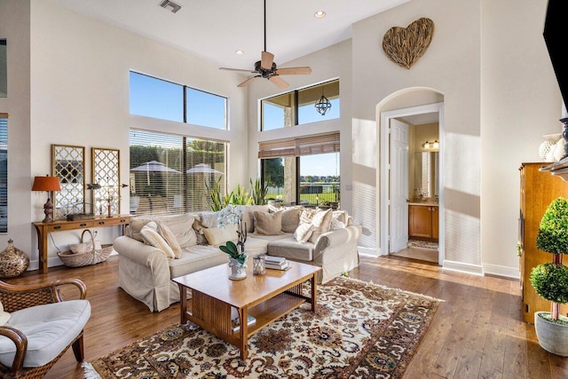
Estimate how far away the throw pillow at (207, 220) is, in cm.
408.2
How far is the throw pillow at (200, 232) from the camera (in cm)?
401.8
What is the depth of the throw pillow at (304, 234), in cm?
400.4
